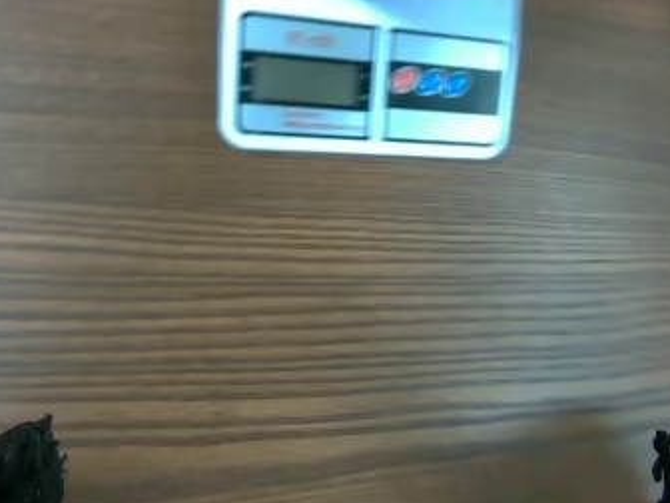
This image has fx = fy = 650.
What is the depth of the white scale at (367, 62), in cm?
33.5
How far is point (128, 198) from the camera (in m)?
0.304
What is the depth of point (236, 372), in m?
0.329
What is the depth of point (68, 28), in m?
0.289
